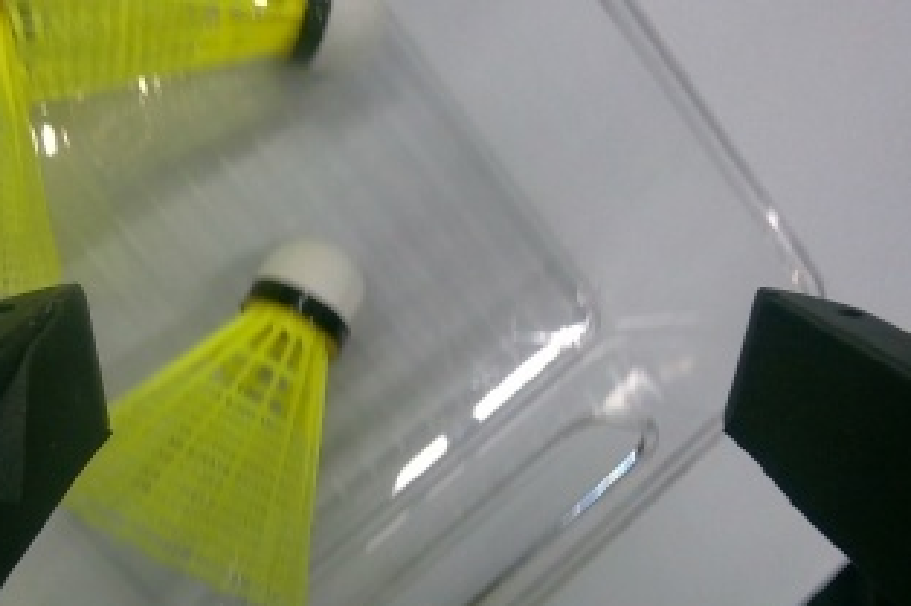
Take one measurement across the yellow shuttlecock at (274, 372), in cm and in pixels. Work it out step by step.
Physical span ≈ 8.0 cm
Edges: (177, 567), (336, 251)
Span in the image = √((336 − 177)² + (567 − 251)²) = 354 px
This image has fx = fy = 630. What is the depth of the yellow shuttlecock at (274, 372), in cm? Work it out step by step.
Distance = focal length × physical span / span in the image = 630 × 8.0 / 354 = 14.2 cm
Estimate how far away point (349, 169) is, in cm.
17.3
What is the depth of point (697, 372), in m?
0.195
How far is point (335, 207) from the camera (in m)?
0.173
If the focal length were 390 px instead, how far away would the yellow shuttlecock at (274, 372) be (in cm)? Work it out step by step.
Distance = focal length × physical span / span in the image = 390 × 8.0 / 354 = 8.8 cm
